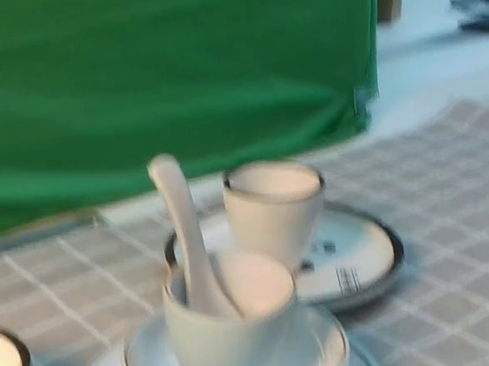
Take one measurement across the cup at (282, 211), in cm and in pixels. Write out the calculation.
True size ≈ 7.3 cm
Opposite edges: (223, 191), (316, 223)
Apparent size = sqrt((316 - 223)^2 + (223 - 191)^2) = 98 px
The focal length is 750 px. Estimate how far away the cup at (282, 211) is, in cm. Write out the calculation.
Depth = focal length * true size / apparent size = 750 * 7.3 / 98 = 55.9 cm
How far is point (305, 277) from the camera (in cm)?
58.4
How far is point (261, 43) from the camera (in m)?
0.79
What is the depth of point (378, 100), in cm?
103.9
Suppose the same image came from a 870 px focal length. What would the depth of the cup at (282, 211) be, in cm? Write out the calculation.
Depth = focal length * true size / apparent size = 870 * 7.3 / 98 = 64.8 cm
